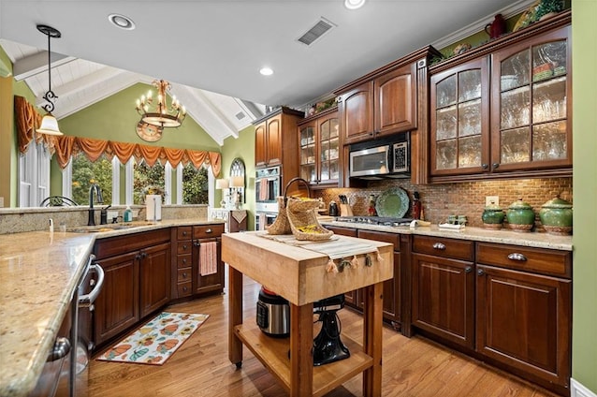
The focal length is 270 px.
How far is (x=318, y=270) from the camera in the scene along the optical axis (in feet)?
4.01

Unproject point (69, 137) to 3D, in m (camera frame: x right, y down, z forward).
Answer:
(-5.02, -1.34, 5.91)

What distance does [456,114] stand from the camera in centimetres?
241

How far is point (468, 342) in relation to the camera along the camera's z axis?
6.59 feet

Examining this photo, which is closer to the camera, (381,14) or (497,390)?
(497,390)

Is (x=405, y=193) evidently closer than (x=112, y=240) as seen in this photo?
No

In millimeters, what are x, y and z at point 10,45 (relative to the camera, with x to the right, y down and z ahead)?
(-3475, -1847, 3255)

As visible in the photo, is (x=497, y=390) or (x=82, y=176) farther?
(x=82, y=176)

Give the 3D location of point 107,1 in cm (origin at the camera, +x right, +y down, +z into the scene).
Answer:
(-151, -155, 212)

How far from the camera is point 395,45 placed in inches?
111

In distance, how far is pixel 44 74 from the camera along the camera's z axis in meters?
4.38

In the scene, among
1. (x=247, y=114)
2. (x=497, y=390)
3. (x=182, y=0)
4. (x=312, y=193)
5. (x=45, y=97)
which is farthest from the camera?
(x=247, y=114)

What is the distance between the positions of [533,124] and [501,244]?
93cm

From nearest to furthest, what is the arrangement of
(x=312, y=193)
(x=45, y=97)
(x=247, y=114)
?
(x=45, y=97), (x=312, y=193), (x=247, y=114)

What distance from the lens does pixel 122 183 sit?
6.77 metres

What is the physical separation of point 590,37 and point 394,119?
1460 millimetres

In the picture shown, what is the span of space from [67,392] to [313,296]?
1.00 metres

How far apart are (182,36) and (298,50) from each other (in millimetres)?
1160

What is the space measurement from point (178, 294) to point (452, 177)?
310cm

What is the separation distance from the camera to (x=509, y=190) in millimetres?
2319

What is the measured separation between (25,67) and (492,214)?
5.68 meters

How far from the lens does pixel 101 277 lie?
4.52 feet

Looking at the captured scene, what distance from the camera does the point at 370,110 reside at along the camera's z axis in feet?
9.96
